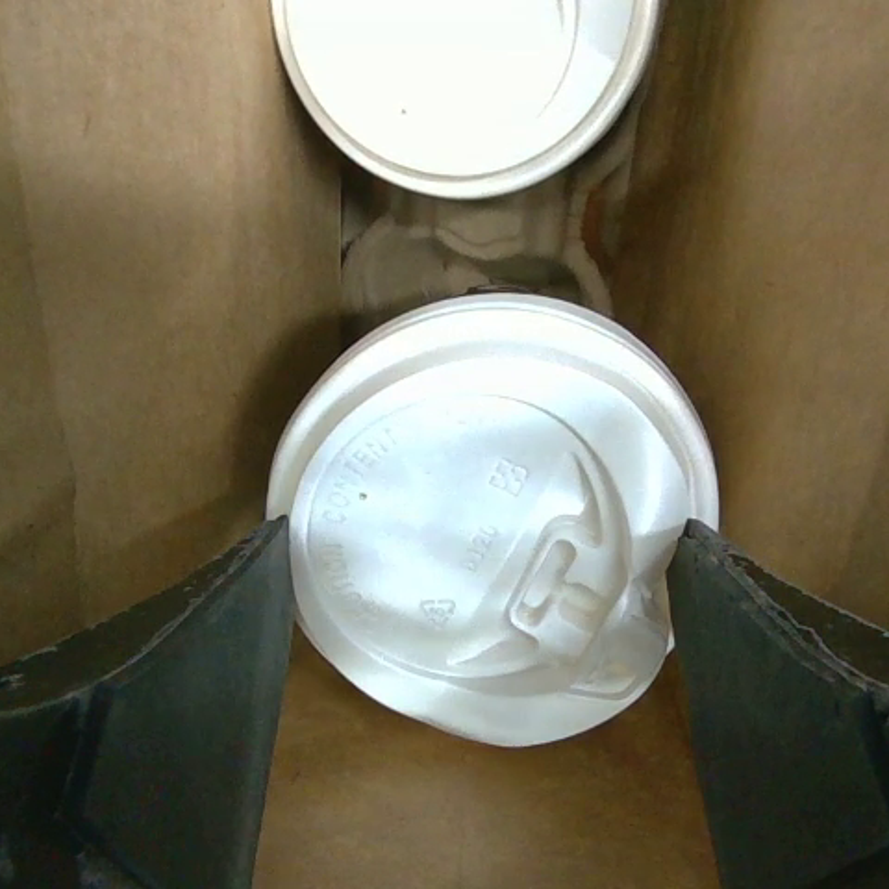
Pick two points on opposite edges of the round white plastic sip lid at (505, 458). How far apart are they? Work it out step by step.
Real span ≈ 8.5 cm
Edge pixels: (417, 719), (559, 300)
Span in the image = √((559 - 417)² + (719 - 300)²) = 442 px
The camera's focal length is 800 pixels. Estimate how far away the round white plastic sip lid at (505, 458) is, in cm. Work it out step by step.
Depth = focal length × real span / span in the image = 800 × 8.5 / 442 = 15.4 cm
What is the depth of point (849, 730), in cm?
7.1
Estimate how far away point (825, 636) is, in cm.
9.0
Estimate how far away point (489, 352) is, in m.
0.135
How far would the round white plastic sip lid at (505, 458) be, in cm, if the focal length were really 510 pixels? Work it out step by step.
Depth = focal length × real span / span in the image = 510 × 8.5 / 442 = 9.8 cm
